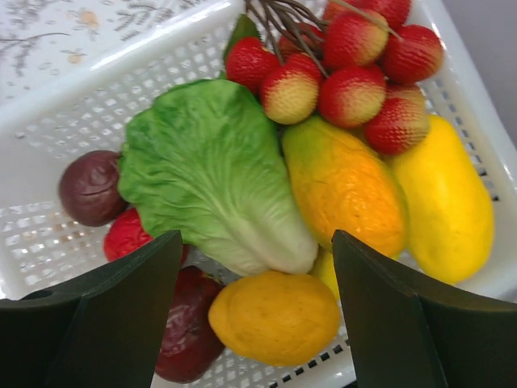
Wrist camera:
- farther from the fingertips — the green lettuce or the white slotted basket at (77, 113)?
- The white slotted basket
- Toward which side of the frame must the green lettuce be moved to get to the dark red round fruit at (90, 198)? Say left or right.
- Left
- On screen, must the dark red round fruit at (90, 198) move down or up to reach the white slotted basket at (77, 113)?
- Up
